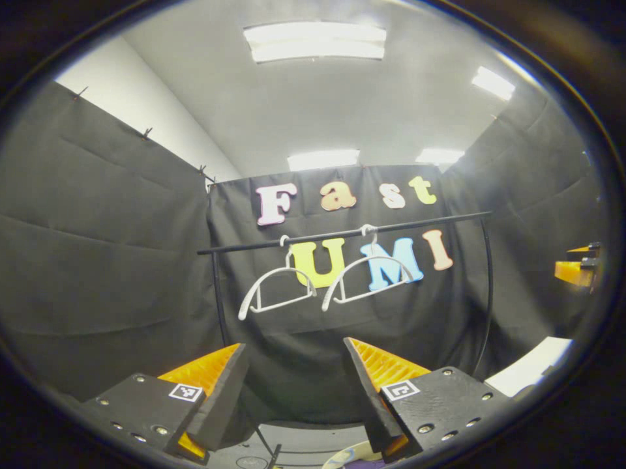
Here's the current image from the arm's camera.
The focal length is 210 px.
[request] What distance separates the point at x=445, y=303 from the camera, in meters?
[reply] 1.094 m
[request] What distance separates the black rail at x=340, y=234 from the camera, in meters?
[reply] 0.613 m
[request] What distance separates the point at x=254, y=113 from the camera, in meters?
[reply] 1.885 m
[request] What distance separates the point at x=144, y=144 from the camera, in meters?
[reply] 0.748 m
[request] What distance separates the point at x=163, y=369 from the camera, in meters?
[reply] 0.557 m
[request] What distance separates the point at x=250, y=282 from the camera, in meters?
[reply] 1.205 m
